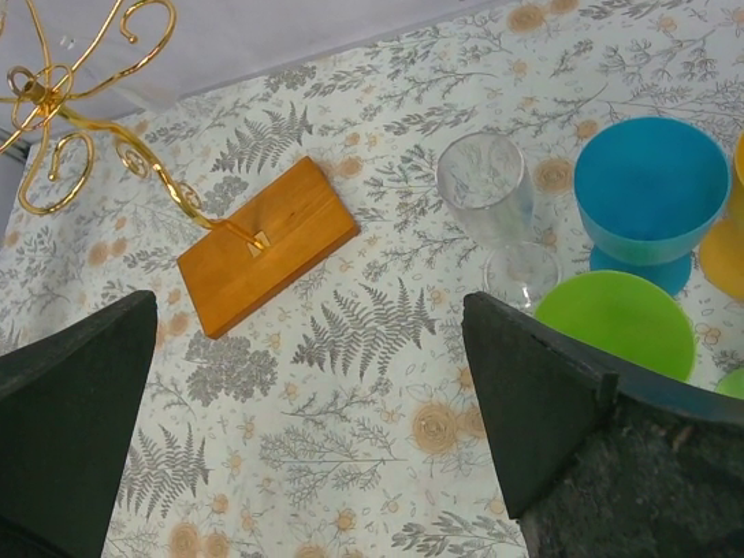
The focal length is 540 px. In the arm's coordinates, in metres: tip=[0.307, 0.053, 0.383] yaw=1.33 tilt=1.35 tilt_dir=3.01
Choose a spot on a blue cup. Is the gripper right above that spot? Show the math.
Blue cup: pixel (651, 178)
Going straight down, the gripper lands at: (514, 428)
Offset right in the picture ≈ 0.133 m
Offset up in the picture ≈ 0.150 m
Picture right, in the arm's axes = (cos(yaw), sin(yaw)) = (cos(1.33), sin(1.33)) = (0.238, 0.971)
Picture up, in the arm's axes = (-sin(yaw), cos(yaw)) = (-0.971, 0.238)
Move = offset right × picture right + offset up × picture up = 0.133 × (0.238, 0.971) + 0.150 × (-0.971, 0.238) = (-0.114, 0.165) m
New position = tip + move = (0.307, 0.053) + (-0.114, 0.165) = (0.193, 0.218) m
Length of the move = √((-0.114)² + 0.165²) = 0.201 m
Lined up (within 0.02 m)? 0.201 ≥ 0.02, so no
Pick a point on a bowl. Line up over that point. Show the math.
Bowl: pixel (617, 312)
Going straight down, the gripper lands at: (514, 428)
Offset right in the picture ≈ 0.089 m
Offset up in the picture ≈ 0.051 m
Picture right, in the arm's axes = (cos(yaw), sin(yaw)) = (cos(1.33), sin(1.33)) = (0.238, 0.971)
Picture up, in the arm's axes = (-sin(yaw), cos(yaw)) = (-0.971, 0.238)
Move = offset right × picture right + offset up × picture up = 0.089 × (0.238, 0.971) + 0.051 × (-0.971, 0.238) = (-0.028, 0.099) m
New position = tip + move = (0.307, 0.053) + (-0.028, 0.099) = (0.279, 0.152) m
Length of the move = √((-0.028)² + 0.099²) = 0.103 m
Already lined up (within 0.02 m)? 0.103 ≥ 0.02, so no
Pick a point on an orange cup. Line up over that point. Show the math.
Orange cup: pixel (721, 256)
Going straight down, the gripper lands at: (514, 428)
Offset right in the picture ≈ 0.181 m
Offset up in the picture ≈ 0.122 m
Picture right, in the arm's axes = (cos(yaw), sin(yaw)) = (cos(1.33), sin(1.33)) = (0.238, 0.971)
Picture up, in the arm's axes = (-sin(yaw), cos(yaw)) = (-0.971, 0.238)
Move = offset right × picture right + offset up × picture up = 0.181 × (0.238, 0.971) + 0.122 × (-0.971, 0.238) = (-0.075, 0.205) m
New position = tip + move = (0.307, 0.053) + (-0.075, 0.205) = (0.232, 0.258) m
Length of the move = √((-0.075)² + 0.205²) = 0.218 m
Already lined up (within 0.02 m)? 0.218 ≥ 0.02, so no
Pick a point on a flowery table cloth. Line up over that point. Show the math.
Flowery table cloth: pixel (320, 434)
Going straight down, the gripper lands at: (514, 428)
Offset right in the picture ≈ -0.182 m
Offset up in the picture ≈ 0.005 m
Picture right, in the arm's axes = (cos(yaw), sin(yaw)) = (cos(1.33), sin(1.33)) = (0.238, 0.971)
Picture up, in the arm's axes = (-sin(yaw), cos(yaw)) = (-0.971, 0.238)
Move = offset right × picture right + offset up × picture up = -0.182 × (0.238, 0.971) + 0.005 × (-0.971, 0.238) = (-0.048, -0.176) m
New position = tip + move = (0.307, 0.053) + (-0.048, -0.176) = (0.259, -0.123) m
Length of the move = √((-0.048)² + (-0.176)²) = 0.182 m
Already lined up (within 0.02 m)? 0.182 ≥ 0.02, so no
